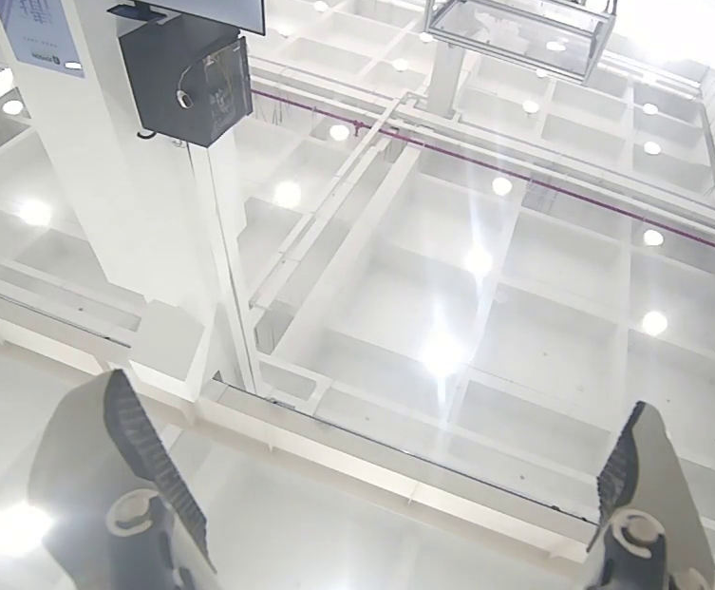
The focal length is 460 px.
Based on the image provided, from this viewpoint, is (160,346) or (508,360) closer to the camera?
(160,346)

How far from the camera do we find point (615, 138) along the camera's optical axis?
5.461 m

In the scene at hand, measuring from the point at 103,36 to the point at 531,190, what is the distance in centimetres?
391.5

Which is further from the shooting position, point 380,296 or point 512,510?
point 380,296

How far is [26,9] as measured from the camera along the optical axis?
1530mm

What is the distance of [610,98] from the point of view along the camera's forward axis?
5.967 metres

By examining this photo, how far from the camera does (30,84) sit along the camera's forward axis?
1.685 meters

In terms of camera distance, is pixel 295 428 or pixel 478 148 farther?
pixel 478 148

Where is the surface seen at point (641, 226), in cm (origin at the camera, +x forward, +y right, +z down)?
(442.7, 281.2, -70.2)

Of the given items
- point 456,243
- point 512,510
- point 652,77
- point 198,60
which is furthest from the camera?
point 652,77

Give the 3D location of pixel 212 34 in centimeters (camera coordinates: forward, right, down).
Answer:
(152.9, -43.2, -77.1)

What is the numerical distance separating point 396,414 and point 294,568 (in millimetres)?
1177

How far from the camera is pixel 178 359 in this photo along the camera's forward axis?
7.419 feet

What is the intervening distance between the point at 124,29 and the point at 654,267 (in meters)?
4.423

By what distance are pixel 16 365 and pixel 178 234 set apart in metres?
2.290

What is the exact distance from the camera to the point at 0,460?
2938 mm

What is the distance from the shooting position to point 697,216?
171.51 inches

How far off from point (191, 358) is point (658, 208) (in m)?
4.553

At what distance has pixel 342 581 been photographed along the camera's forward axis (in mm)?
2585

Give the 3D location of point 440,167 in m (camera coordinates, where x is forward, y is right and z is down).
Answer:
(4.730, 0.823, -1.245)

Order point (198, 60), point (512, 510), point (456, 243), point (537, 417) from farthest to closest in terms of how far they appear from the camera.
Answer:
point (456, 243) → point (537, 417) → point (512, 510) → point (198, 60)

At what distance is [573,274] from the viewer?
13.121ft

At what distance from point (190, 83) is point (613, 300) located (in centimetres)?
354.3
